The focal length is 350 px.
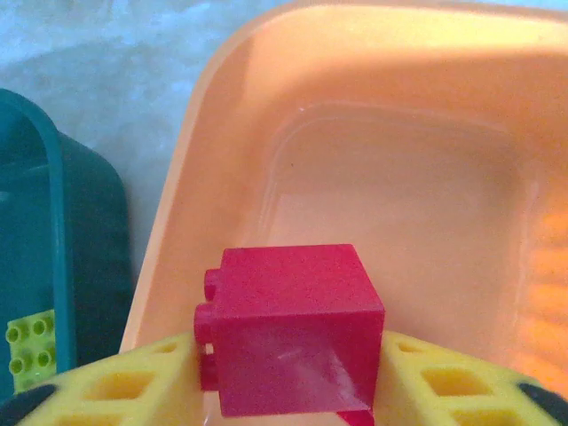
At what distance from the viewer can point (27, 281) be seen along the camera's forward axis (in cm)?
21.1

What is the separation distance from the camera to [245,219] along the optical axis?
7.11 inches

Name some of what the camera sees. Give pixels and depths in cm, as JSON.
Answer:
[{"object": "orange tub", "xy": [399, 168], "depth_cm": 17.3}, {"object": "red brick", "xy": [293, 324], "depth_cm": 7.5}, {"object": "dark teal tub", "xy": [35, 267], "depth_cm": 21.1}]

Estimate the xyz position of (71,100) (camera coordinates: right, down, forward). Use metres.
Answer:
(-0.140, -0.077, 0.228)

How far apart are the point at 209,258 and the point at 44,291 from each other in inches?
4.85

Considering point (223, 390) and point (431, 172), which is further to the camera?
point (431, 172)

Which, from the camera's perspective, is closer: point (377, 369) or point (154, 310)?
point (377, 369)

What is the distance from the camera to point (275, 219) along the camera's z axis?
0.182 m

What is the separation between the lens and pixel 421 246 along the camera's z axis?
166mm

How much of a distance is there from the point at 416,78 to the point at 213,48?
125mm

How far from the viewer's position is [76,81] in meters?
0.230

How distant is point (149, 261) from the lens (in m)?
0.126

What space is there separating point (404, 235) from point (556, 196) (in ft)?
0.214

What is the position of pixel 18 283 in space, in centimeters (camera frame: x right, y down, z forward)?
(-16.4, 4.1, 21.2)

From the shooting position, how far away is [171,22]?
22.0 centimetres

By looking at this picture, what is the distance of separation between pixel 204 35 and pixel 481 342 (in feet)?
0.736

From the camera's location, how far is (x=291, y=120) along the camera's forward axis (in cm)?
18.5

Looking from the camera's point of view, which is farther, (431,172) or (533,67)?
(431,172)
